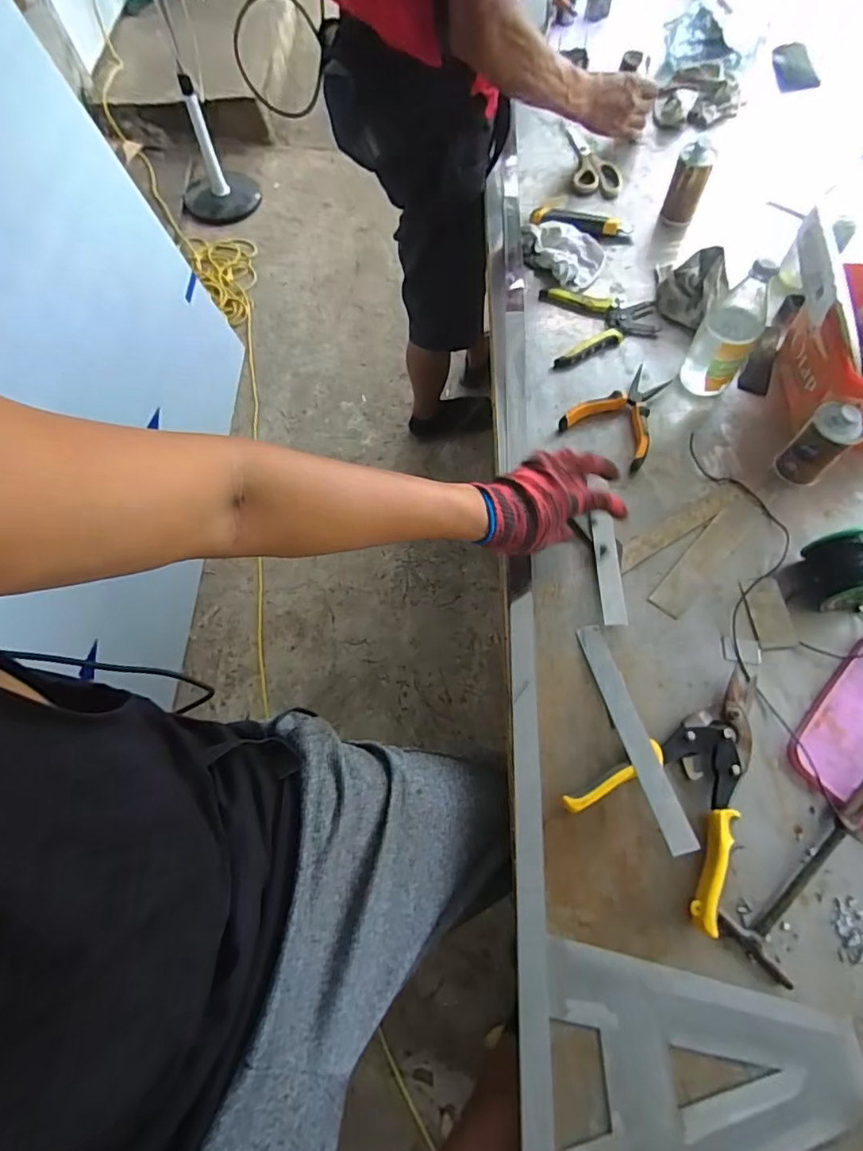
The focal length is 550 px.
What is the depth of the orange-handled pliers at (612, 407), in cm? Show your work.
Edges: (557, 429), (673, 379)
True size across the line of sight ≈ 16.1 cm
Apparent size = √((673 − 557)² + (429 − 379)²) = 126 px
Distance = focal length × true size ÷ apparent size = 550 × 16.1 ÷ 126 = 70.3 cm
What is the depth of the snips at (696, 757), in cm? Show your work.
Edges: (737, 669), (712, 938)
True size across the line of sight ≈ 25.6 cm
Apparent size = √((737 − 712)² + (938 − 669)²) = 270 px
Distance = focal length × true size ÷ apparent size = 550 × 25.6 ÷ 270 = 52.1 cm
